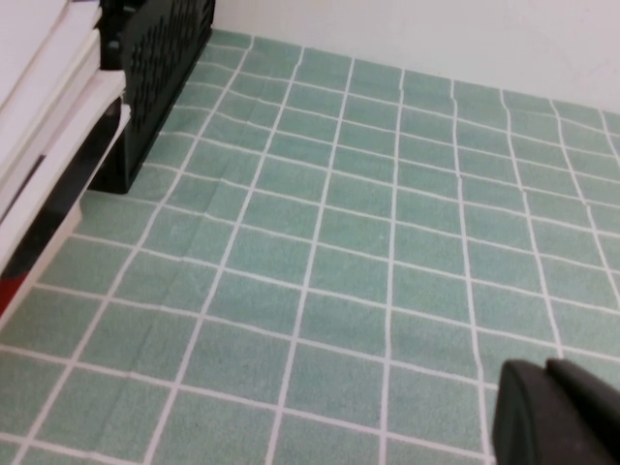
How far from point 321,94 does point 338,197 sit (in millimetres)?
129

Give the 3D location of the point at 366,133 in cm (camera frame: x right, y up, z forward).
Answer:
(4.8, 7.9, 43.4)

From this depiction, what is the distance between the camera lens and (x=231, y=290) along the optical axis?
0.974ft

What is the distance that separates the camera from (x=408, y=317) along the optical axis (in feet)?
1.004

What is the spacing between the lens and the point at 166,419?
0.240 meters

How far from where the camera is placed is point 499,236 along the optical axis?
371 millimetres

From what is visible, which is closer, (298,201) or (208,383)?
(208,383)

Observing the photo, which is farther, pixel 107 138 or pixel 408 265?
pixel 408 265

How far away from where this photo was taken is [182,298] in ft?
0.941

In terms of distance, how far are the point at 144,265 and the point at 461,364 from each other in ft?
0.544

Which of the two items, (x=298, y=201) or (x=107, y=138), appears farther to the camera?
(x=298, y=201)

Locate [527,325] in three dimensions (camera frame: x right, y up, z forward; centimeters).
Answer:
(12.1, -4.7, 31.8)

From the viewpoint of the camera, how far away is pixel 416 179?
40.1 centimetres

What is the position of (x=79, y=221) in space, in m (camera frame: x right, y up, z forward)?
(-0.118, 0.010, 0.313)

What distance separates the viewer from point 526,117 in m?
0.497

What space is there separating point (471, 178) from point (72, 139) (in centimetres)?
27.7

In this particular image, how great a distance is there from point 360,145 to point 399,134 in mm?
40

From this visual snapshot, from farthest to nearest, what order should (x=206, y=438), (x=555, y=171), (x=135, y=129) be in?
(x=555, y=171), (x=135, y=129), (x=206, y=438)

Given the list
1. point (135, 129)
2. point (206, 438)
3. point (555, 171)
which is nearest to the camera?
point (206, 438)

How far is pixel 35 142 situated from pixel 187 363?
0.365ft

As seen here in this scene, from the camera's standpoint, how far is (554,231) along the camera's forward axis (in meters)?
0.387

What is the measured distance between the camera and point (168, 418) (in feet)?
0.788

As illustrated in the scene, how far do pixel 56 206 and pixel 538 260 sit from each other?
0.274 metres
